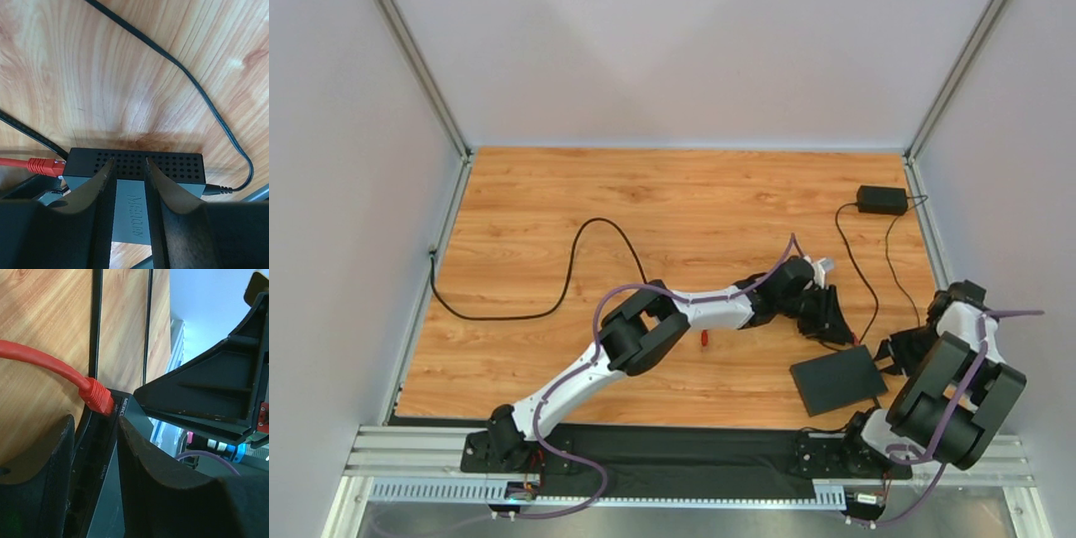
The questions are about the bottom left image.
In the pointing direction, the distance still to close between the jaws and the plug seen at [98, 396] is 6 mm.
